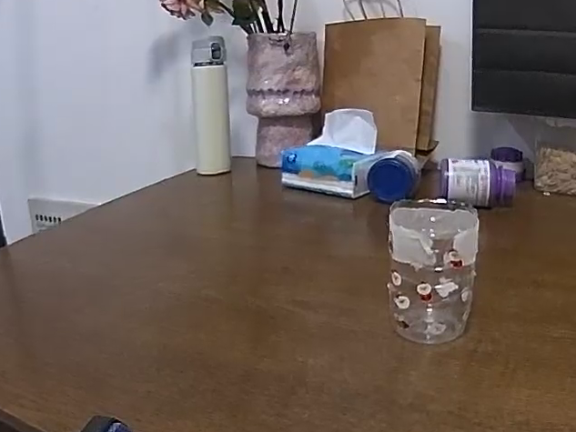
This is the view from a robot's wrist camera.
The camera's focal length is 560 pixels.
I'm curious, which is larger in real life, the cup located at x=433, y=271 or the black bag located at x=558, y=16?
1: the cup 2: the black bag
2
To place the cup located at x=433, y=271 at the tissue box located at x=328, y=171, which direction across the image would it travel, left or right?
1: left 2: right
1
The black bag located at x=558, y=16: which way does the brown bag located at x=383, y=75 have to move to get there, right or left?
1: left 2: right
2
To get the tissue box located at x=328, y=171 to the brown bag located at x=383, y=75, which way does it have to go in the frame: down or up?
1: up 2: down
1
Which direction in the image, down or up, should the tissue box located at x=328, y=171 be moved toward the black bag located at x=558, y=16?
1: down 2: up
2
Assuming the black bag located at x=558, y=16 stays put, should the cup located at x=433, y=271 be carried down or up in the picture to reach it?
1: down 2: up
2
